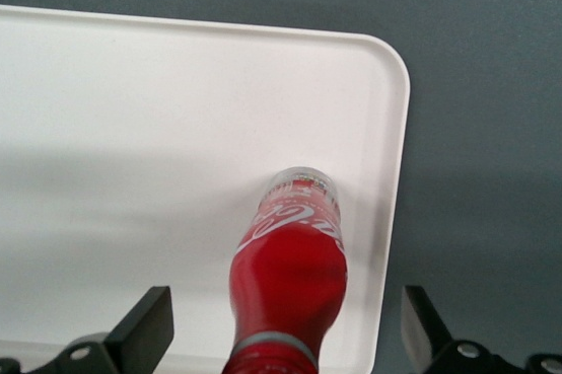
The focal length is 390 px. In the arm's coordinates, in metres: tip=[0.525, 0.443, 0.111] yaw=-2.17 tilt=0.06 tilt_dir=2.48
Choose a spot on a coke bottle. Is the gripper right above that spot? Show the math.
Coke bottle: at (289, 296)
Going straight down, the gripper lands at: (295, 201)
Error right in the picture ≈ 0.004 m
Error up in the picture ≈ 0.010 m (measured in the arm's xy plane; from this camera angle, the point appears below the landing spot)
Picture right, in the arm's axes = (cos(yaw), sin(yaw)) = (cos(-2.17), sin(-2.17)) = (-0.564, -0.826)
Picture up, in the arm's axes = (-sin(yaw), cos(yaw)) = (0.826, -0.564)
Move = error right × picture right + error up × picture up = 0.004 × (-0.564, -0.826) + 0.010 × (0.826, -0.564) = (0.006, -0.009) m
New position = tip + move = (0.525, 0.443) + (0.006, -0.009) = (0.531, 0.434) m
Distance to move = √(0.006² + (-0.009)²) = 0.011 m
Lined up (within 0.02 m)? 0.011 < 0.02, so yes
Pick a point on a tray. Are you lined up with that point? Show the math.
Tray: at (100, 119)
Going straight down, the gripper lands at: (295, 201)
Error right in the picture ≈ -0.132 m
Error up in the picture ≈ 0.061 m
Picture right, in the arm's axes = (cos(yaw), sin(yaw)) = (cos(-2.17), sin(-2.17)) = (-0.564, -0.826)
Picture up, in the arm's axes = (-sin(yaw), cos(yaw)) = (0.826, -0.564)
Move = error right × picture right + error up × picture up = -0.132 × (-0.564, -0.826) + 0.061 × (0.826, -0.564) = (0.125, 0.075) m
New position = tip + move = (0.525, 0.443) + (0.125, 0.075) = (0.650, 0.518) m
Distance to move = √(0.125² + 0.075²) = 0.146 m
Lined up (within 0.02 m)? 0.146 ≥ 0.02, so no
